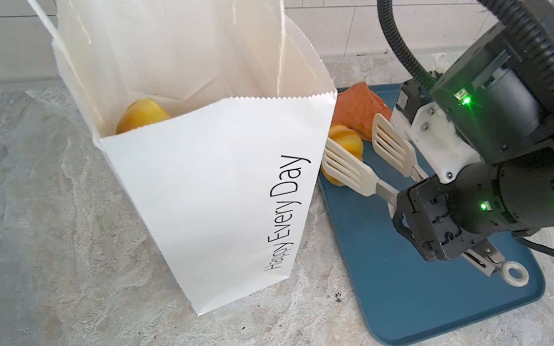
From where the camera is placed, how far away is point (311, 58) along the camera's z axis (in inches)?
7.68

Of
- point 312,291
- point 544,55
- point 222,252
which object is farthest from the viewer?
point 312,291

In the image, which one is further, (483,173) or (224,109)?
(483,173)

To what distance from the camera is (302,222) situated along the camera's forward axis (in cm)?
28.3

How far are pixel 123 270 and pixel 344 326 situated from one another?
257 mm

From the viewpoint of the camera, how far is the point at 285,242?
12.02 inches

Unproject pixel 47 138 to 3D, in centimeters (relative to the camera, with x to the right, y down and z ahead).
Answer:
(-29.0, -3.7, 48.8)

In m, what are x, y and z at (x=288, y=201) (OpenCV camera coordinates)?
(0.010, 0.021, 0.248)

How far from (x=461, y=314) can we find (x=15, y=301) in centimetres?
49.9

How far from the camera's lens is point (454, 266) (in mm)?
411

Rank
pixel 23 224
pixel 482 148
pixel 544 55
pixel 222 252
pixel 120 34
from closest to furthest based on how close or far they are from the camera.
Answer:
pixel 544 55 → pixel 482 148 → pixel 222 252 → pixel 120 34 → pixel 23 224

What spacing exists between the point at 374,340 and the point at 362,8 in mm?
510

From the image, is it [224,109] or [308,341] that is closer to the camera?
[224,109]

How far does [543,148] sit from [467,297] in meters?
0.28

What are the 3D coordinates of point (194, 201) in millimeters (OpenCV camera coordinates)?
(-46, 17, 204)

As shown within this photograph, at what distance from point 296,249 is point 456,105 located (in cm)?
20.1

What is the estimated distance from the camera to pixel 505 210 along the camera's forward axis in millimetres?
213

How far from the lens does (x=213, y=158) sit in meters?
0.18

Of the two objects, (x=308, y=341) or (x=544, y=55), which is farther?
(x=308, y=341)

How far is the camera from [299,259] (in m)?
0.41

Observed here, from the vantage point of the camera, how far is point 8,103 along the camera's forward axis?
51.5 cm

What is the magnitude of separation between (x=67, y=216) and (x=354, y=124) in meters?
0.38

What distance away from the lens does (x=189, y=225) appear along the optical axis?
0.721 ft
